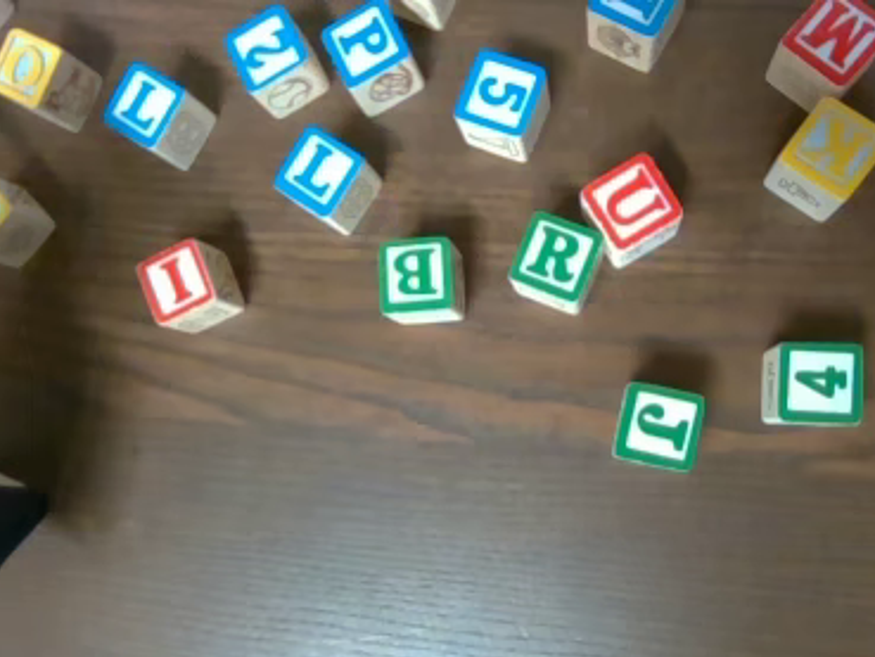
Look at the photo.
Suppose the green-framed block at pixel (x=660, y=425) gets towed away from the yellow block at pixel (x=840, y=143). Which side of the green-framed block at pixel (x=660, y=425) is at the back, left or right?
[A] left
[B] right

[B] right

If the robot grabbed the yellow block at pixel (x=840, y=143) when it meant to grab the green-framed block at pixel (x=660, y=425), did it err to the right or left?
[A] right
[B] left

[A] right

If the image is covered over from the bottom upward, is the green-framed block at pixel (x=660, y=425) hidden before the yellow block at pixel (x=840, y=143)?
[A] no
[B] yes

[B] yes

